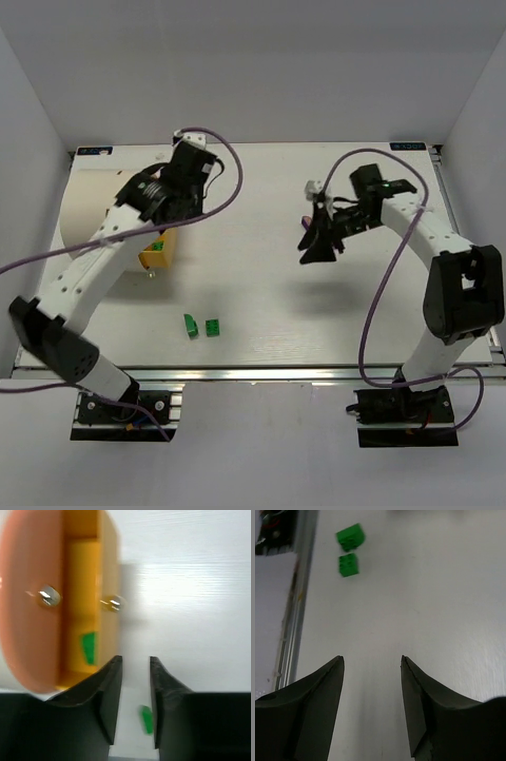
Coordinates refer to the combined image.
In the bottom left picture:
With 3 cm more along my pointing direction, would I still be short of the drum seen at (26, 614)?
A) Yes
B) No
A) Yes
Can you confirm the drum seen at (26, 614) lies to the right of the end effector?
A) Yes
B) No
B) No
